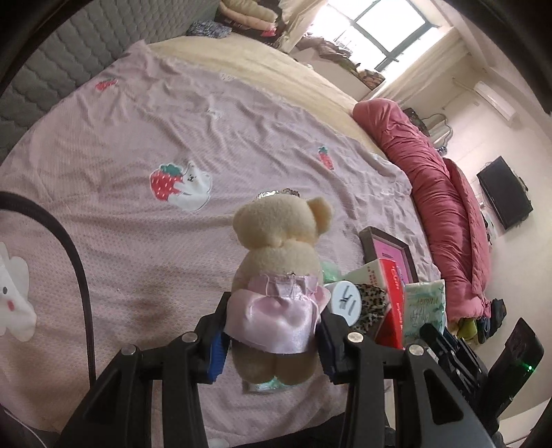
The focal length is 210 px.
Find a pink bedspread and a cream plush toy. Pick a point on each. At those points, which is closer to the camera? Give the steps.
Pink bedspread: at (445, 201), depth ≈ 73.7 cm
Cream plush toy: at (278, 299), depth ≈ 9.1 cm
Compare the depths: 9.1 < 73.7
Closer: cream plush toy
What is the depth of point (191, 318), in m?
0.20
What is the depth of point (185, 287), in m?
0.21
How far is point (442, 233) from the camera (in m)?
0.72
